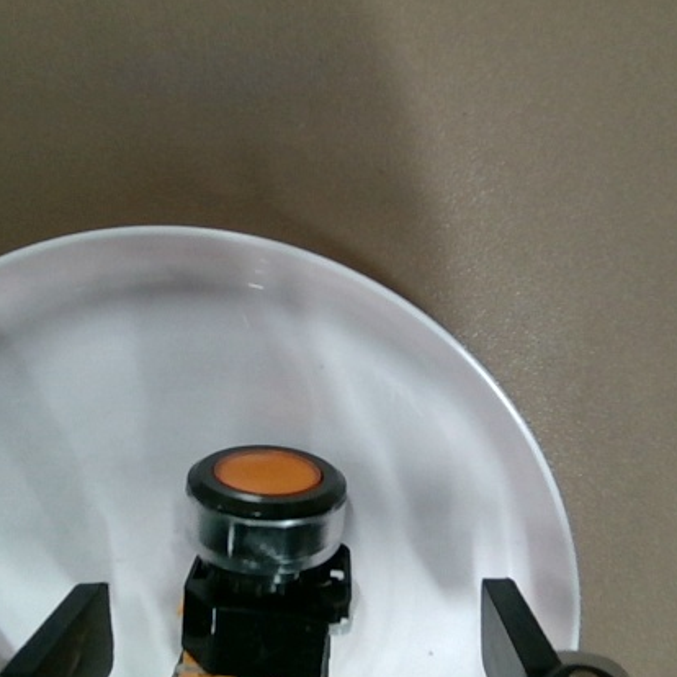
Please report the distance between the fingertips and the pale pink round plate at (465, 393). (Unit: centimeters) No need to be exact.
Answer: The pale pink round plate at (465, 393) lies roughly 7cm from the fingertips.
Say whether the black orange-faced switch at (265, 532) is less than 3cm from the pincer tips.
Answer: No
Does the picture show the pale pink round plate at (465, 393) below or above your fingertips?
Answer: The pale pink round plate at (465, 393) appears above the fingertips in the picture.
